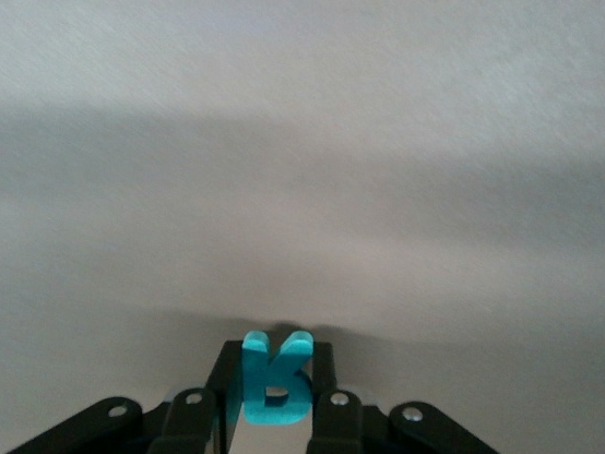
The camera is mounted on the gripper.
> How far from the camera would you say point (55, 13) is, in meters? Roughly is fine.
0.14 m
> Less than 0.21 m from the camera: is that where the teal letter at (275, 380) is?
yep
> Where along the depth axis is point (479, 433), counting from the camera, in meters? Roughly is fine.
0.17 m
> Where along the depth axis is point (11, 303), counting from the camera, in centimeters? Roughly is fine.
17 cm
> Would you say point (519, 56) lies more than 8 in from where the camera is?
nope
